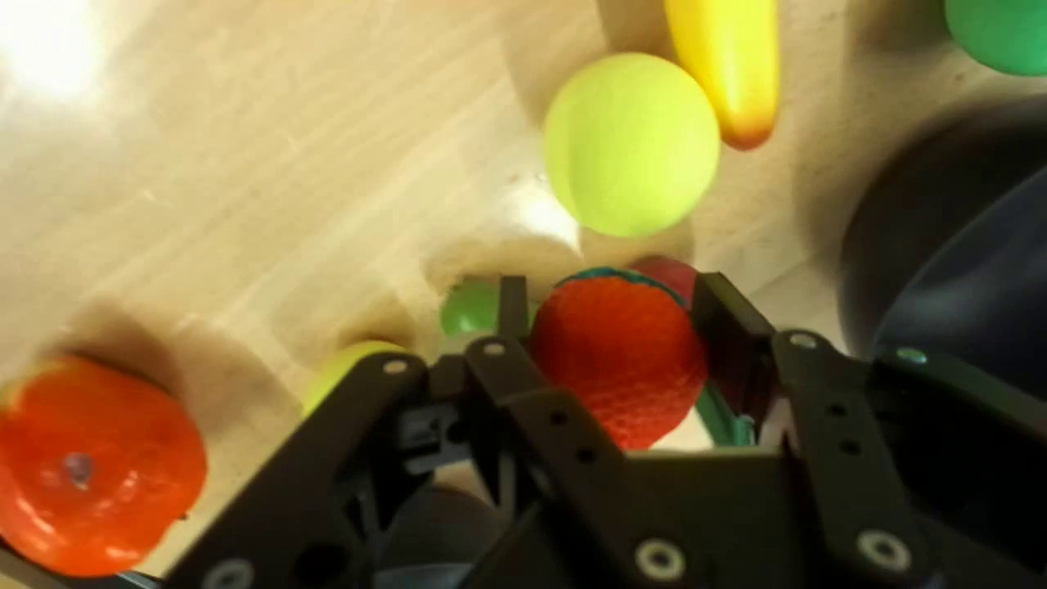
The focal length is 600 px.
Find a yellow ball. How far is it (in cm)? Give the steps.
Location: (631, 119)
Edge pixels: (631, 53), (631, 236)
Size in pixels = 236 - 53 = 183 px
Actual size ≈ 6.0 cm
Distance = focal length · actual size / size in pixels = 600 · 6.0 / 183 = 19.7 cm
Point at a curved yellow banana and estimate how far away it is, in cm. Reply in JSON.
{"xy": [725, 29], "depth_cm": 18.6}
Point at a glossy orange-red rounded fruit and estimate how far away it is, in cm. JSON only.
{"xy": [103, 460], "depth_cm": 22.7}
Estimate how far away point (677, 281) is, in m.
0.264
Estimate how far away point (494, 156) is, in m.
0.234
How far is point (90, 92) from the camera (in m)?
0.194
